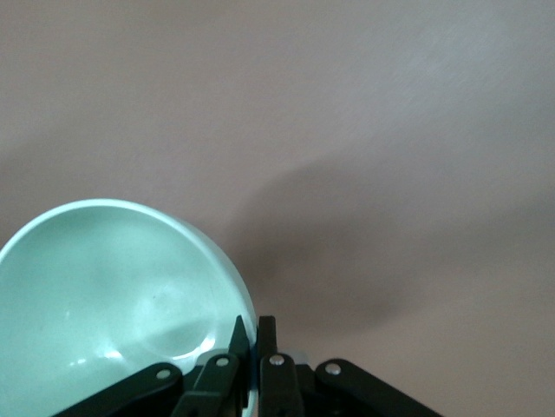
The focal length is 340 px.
Camera-to-green bowl seen at (x=112, y=304) range in cm? Leave out the unit. -> 18.4
Check if the spot at pixel (x=15, y=311) is closer to camera than the spot at pixel (x=234, y=43). -> Yes
the depth at the spot at pixel (x=487, y=166) in cm? Leave out the unit. -> 23.3
what depth is the spot at pixel (x=319, y=307) at
I need it in cm. Leave out the unit. -> 26.6
Depth of the spot at pixel (x=424, y=94) from the viewer in cm? Leave out the unit. -> 23.3
The green bowl seen at (x=112, y=304) and the spot at pixel (x=424, y=94): distance in cm? Leave out the unit. -> 24.0
